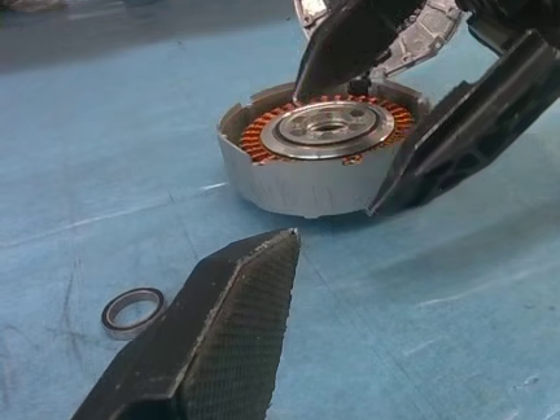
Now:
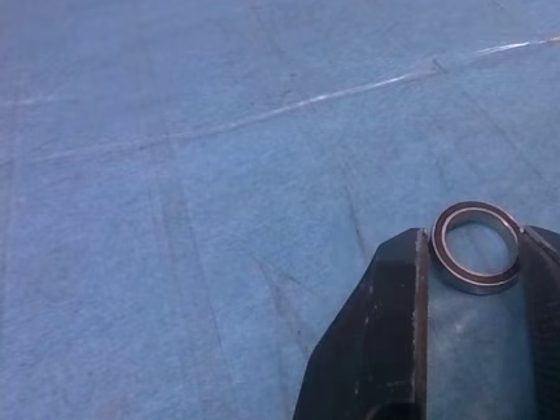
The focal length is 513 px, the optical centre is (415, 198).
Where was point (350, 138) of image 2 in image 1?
[90, 245]
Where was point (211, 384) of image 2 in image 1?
out of view
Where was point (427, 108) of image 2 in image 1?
[149, 224]
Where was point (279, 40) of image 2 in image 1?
[73, 186]
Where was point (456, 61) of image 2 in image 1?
[184, 194]
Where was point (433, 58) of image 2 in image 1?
[169, 193]
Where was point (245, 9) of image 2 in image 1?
[59, 166]
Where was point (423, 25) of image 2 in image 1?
[175, 172]
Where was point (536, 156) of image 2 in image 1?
[201, 247]
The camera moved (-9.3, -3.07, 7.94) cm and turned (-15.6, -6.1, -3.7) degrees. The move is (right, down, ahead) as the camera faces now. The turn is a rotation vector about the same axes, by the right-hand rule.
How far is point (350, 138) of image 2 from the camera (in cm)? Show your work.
Match in image 1: (90, 245)
Lens distortion: small
Corrected for the turn = (90, 245) rotated by (15.6, 6.1, 3.7) degrees = (160, 87)
Parallax in x = 160 - 350 = -190 px
Pixels from centre = 160 - 415 = -255 px
Depth = (focal length * move right - pixels from centre * move ahead) / parallax = (513 * (-9.3) - (-255) * 7.94) / (-190) = (-4770.9 - (-2024.7)) / (-190) = -2746.2 / (-190) = 14.5 cm
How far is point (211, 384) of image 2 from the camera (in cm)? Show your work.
Match in image 1: out of view, so can't triangulate
Depth by eye: about 9.5 cm
